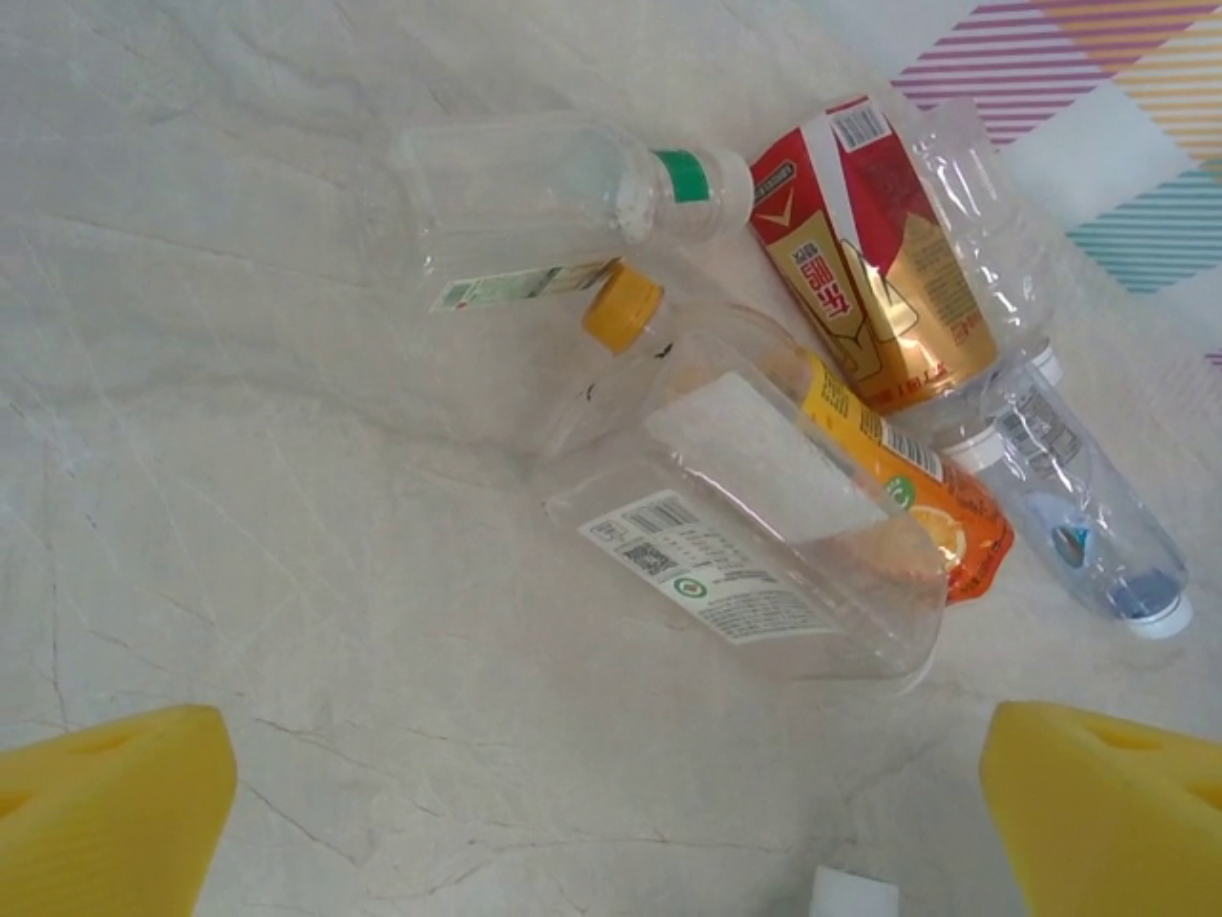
1. Can you tell me which is farther away, the orange-labelled bottle seen at (970, 539) or the green-capped bottle seen at (537, 211)? Return JSON.
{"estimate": "orange-labelled bottle"}
2. Can you tell me which is farther away, the red-and-gold bottle seen at (860, 249) or the bench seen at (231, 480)? Return JSON.
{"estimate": "red-and-gold bottle"}
3. Give the true size of the green-capped bottle seen at (537, 211) along its longest axis. Answer in cm. No need to be exact. Return JSON.
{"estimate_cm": 16}
4. How much jaw opening does the green-capped bottle seen at (537, 211) require (cm)? No need to be exact. Return JSON.
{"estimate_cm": 6}
5. How far is the green-capped bottle seen at (537, 211) away from the orange-labelled bottle seen at (970, 539) (cm)? No need to be exact. Return JSON.
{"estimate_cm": 22}
